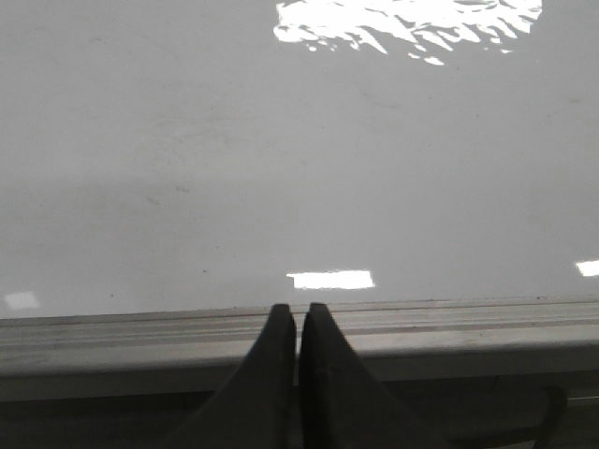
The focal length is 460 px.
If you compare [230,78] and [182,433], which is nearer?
[182,433]

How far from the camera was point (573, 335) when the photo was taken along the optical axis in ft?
0.602

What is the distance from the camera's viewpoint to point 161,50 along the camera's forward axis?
0.186 metres

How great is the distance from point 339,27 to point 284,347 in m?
0.150

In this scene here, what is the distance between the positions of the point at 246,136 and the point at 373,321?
88mm

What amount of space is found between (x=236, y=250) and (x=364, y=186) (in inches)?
2.24

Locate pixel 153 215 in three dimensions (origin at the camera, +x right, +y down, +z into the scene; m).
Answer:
(-0.056, 0.004, 0.176)

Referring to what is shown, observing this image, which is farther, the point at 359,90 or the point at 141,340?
the point at 359,90

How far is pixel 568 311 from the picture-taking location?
0.613 feet

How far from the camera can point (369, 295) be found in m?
0.182

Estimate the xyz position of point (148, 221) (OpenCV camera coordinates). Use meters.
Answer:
(-0.058, 0.006, 0.175)

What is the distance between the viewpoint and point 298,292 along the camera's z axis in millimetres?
179

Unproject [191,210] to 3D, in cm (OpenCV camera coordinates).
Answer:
(-4.2, 0.2, 17.8)

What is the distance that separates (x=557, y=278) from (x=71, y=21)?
0.216m

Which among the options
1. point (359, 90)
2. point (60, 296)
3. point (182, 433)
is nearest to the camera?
point (182, 433)

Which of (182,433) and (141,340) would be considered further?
(141,340)

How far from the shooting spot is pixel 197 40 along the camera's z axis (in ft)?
0.603

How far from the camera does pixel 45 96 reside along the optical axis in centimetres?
17.6

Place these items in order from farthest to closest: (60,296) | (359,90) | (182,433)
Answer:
1. (359,90)
2. (60,296)
3. (182,433)

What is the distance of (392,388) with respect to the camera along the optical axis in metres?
0.190

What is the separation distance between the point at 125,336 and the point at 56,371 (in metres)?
0.024

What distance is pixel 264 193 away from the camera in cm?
18.1
